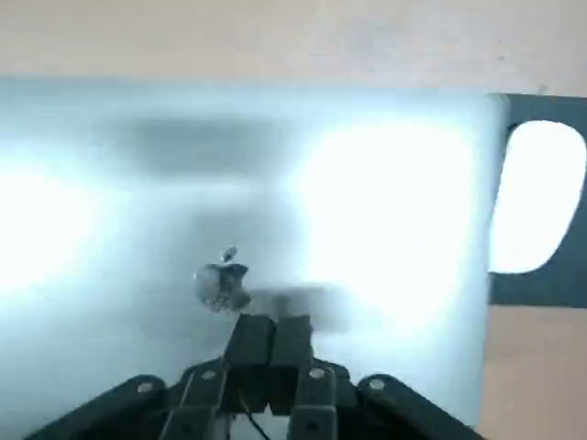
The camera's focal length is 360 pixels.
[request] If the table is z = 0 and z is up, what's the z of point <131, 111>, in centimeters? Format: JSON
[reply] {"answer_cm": 3.0}
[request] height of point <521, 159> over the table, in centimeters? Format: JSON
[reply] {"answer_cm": 2.4}
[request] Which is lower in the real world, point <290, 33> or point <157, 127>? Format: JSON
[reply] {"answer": "point <290, 33>"}
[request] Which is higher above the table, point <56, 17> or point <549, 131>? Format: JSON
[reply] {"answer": "point <549, 131>"}
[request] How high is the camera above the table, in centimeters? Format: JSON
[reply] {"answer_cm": 25.9}
